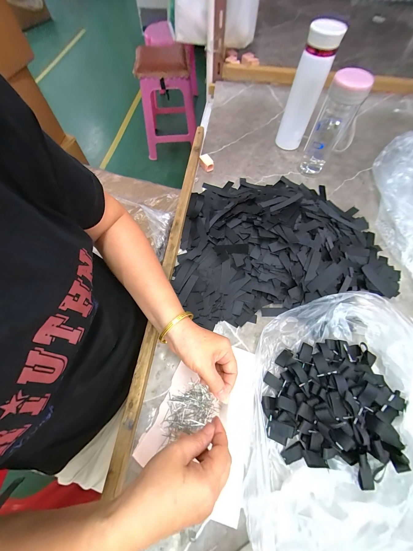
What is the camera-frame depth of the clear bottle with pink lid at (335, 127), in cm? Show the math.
Edges: (357, 67), (313, 175)
Actual size parallel to the image plane ~ 25.5 cm
Apparent size = sqrt((357 - 313)**2 + (175 - 67)**2) = 117 px
Focal length ~ 210 px
Distance from the camera = focal length * actual size / apparent size = 210 * 25.5 / 117 = 45.8 cm
